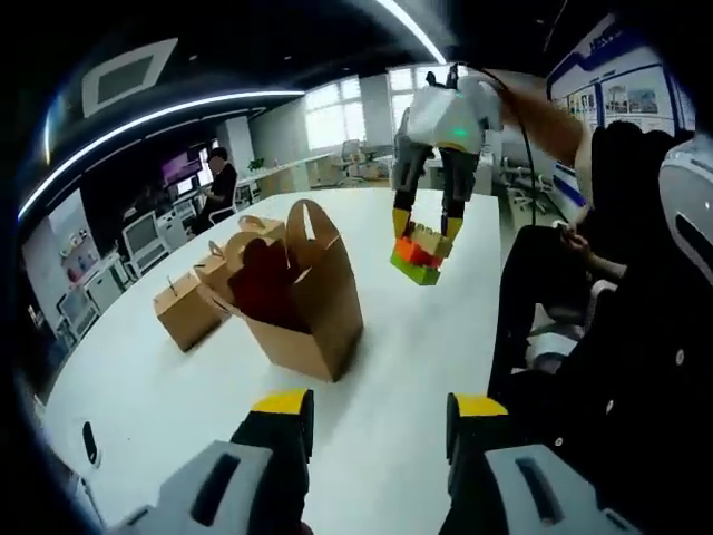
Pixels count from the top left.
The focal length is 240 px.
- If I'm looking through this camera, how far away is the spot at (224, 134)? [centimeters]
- Estimated at 409.1 centimeters.
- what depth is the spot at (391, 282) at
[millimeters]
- Close to 387 millimeters.
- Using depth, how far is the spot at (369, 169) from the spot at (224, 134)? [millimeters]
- Roughly 3987 millimeters in a straight line.
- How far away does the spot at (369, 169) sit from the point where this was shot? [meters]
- Looks like 4.349 meters.
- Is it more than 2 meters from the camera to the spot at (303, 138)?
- Yes
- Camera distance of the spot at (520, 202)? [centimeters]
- Around 279.5 centimeters.
